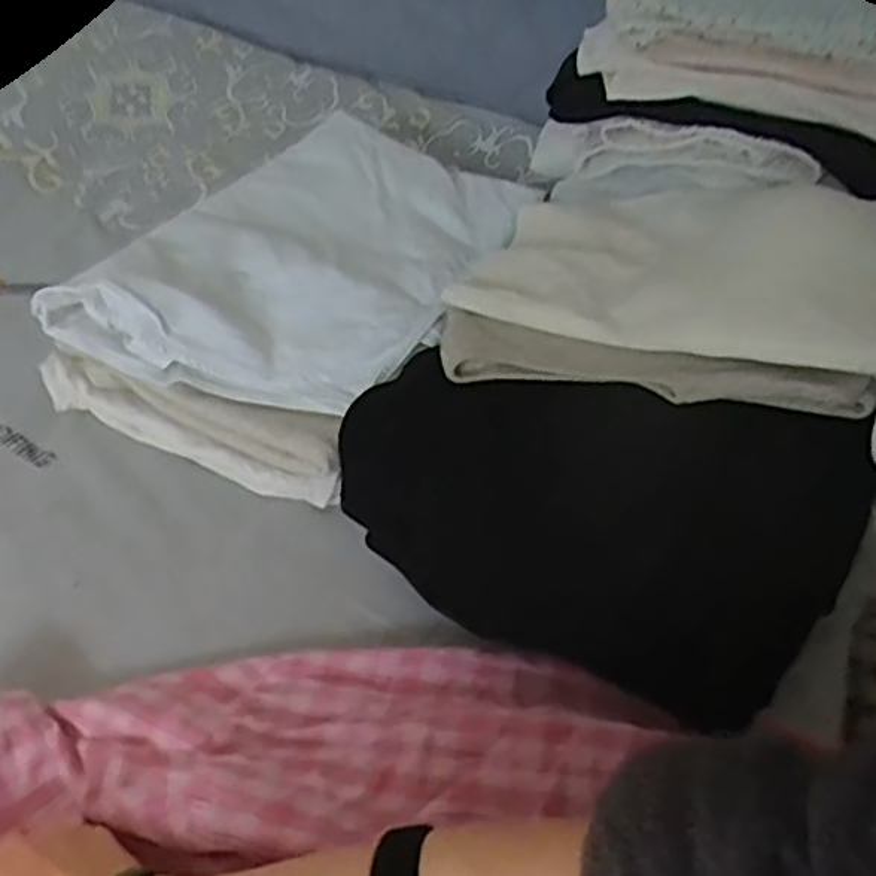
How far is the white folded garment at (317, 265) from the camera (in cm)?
70.4
